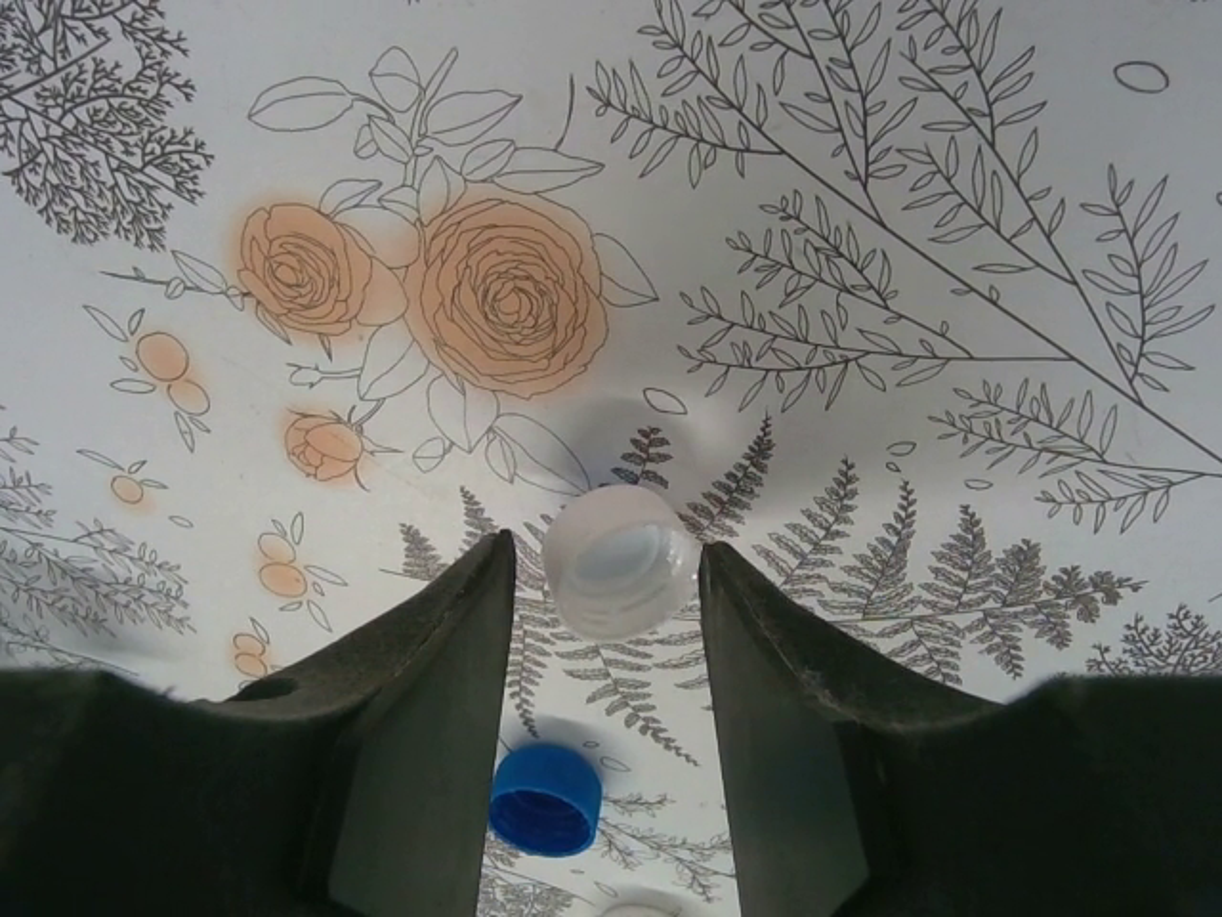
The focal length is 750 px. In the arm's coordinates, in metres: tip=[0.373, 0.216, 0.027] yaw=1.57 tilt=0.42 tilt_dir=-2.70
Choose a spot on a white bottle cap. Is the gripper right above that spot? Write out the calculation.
White bottle cap: at (621, 562)
Where the gripper would land: (605, 552)
Offset right in the picture ≈ 0.004 m
Offset up in the picture ≈ -0.001 m
Picture right, in the arm's axes = (cos(yaw), sin(yaw)) = (cos(1.57), sin(1.57)) = (0.001, 1.000)
Picture up, in the arm's axes = (-sin(yaw), cos(yaw)) = (-1.000, 0.001)
Move = offset right × picture right + offset up × picture up = 0.004 × (0.001, 1.000) + (-0.001) × (-1.000, 0.001) = (0.001, 0.004) m
New position = tip + move = (0.373, 0.216) + (0.001, 0.004) = (0.374, 0.220) m
Length of the move = √(0.001² + 0.004²) = 0.004 m
Lined up (within 0.02 m)? 0.004 < 0.02, so yes
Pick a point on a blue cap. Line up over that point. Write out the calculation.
Blue cap: at (545, 807)
Where the gripper would land: (605, 552)
Offset right in the picture ≈ -0.020 m
Offset up in the picture ≈ -0.096 m
Picture right, in the arm's axes = (cos(yaw), sin(yaw)) = (cos(1.57), sin(1.57)) = (0.001, 1.000)
Picture up, in the arm's axes = (-sin(yaw), cos(yaw)) = (-1.000, 0.001)
Move = offset right × picture right + offset up × picture up = -0.020 × (0.001, 1.000) + (-0.096) × (-1.000, 0.001) = (0.096, -0.020) m
New position = tip + move = (0.373, 0.216) + (0.096, -0.020) = (0.469, 0.196) m
Length of the move = √(0.096² + (-0.020)²) = 0.098 m
Lined up before the move (within 0.02 m)? 0.098 ≥ 0.02, so no
